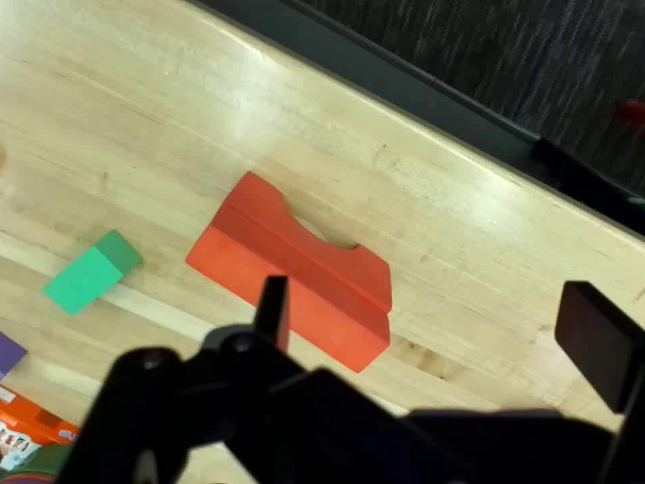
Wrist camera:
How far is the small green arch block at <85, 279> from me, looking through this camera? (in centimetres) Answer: ~43.6 centimeters
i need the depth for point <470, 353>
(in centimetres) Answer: ~48.4 centimeters
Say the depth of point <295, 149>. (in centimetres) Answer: ~40.9 centimeters
